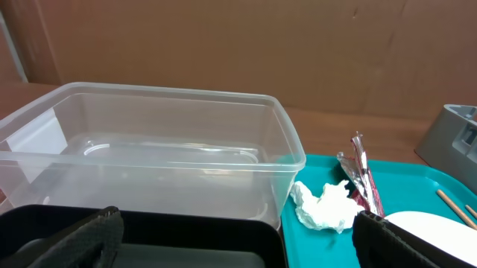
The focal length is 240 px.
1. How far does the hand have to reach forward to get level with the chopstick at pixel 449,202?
Close to 20.4 centimetres.
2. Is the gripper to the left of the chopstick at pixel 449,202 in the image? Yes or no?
Yes
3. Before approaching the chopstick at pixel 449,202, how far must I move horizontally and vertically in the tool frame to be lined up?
The gripper should go 31.1 centimetres to the right and 17.3 centimetres down.
